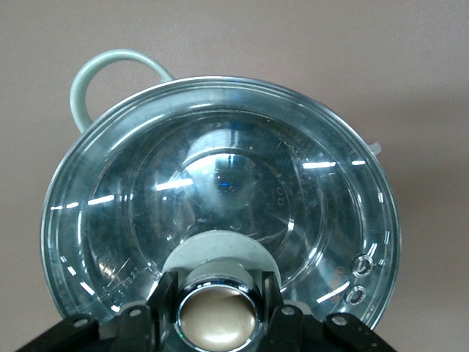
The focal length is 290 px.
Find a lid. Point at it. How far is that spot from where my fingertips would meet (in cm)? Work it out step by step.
Where the fingertips would meet: pixel (218, 286), depth ≈ 16.4 cm
Lid: pixel (196, 155), depth ≈ 21.4 cm
Forward = object depth - fingertip depth = 21.4 - 16.4 = 5.0 cm
Right of the fingertips ≈ -2.0 cm
Down from the fingertips ≈ -8.0 cm
Total distance = √(forward² + right² + down²) = √(5.0² + (-2.0)² + (-8.0)²) = 9.6 cm
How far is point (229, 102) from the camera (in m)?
0.168
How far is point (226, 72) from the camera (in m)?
0.296
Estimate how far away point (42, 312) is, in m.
0.360
